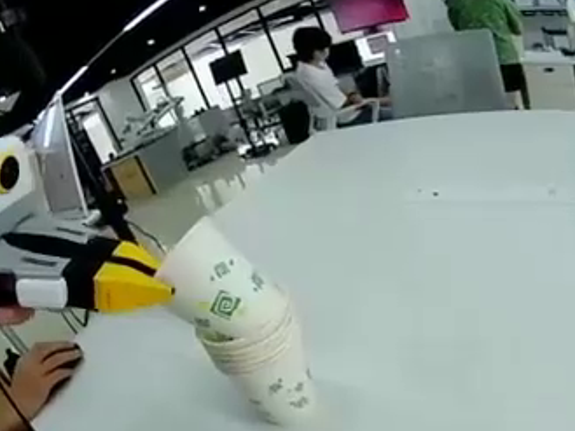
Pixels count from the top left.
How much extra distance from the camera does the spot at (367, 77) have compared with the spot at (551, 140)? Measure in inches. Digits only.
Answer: 120.3
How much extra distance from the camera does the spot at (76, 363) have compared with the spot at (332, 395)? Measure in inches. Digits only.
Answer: 6.4
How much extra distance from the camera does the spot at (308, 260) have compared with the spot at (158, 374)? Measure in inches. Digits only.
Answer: 5.2
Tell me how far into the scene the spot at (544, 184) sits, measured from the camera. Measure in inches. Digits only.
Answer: 19.6
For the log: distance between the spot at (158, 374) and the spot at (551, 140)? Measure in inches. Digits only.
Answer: 34.3
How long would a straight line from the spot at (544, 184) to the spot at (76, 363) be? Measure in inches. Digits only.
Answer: 31.2
